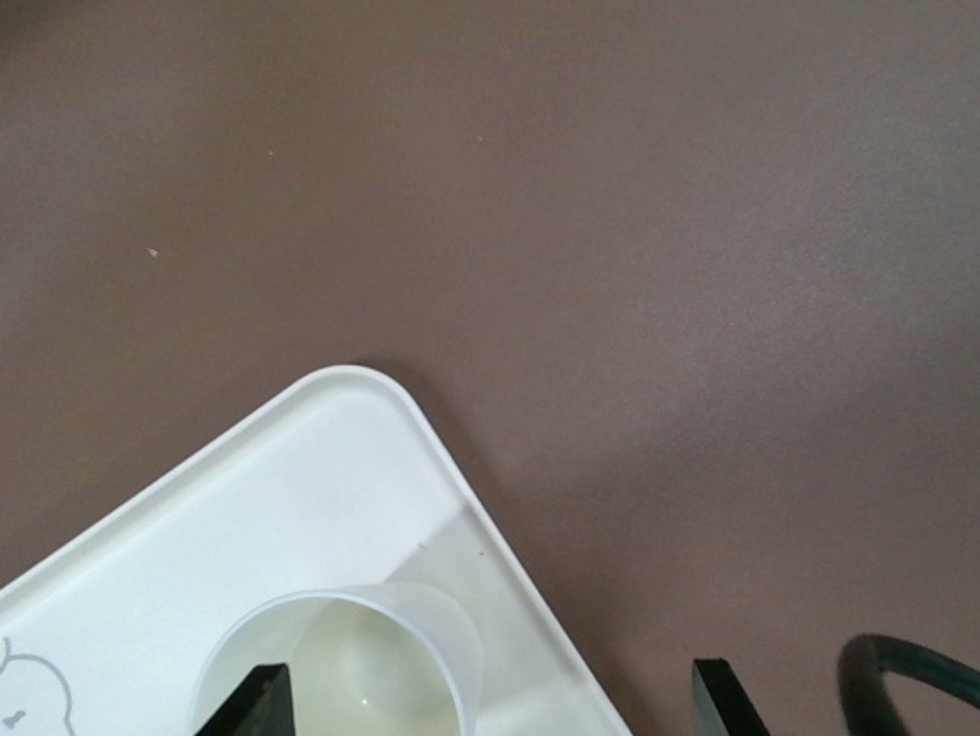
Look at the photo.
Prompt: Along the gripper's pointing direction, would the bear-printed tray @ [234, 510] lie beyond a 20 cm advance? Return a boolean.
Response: false

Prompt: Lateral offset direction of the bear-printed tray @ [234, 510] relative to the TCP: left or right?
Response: left

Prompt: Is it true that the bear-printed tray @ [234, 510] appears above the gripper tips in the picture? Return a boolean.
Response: true

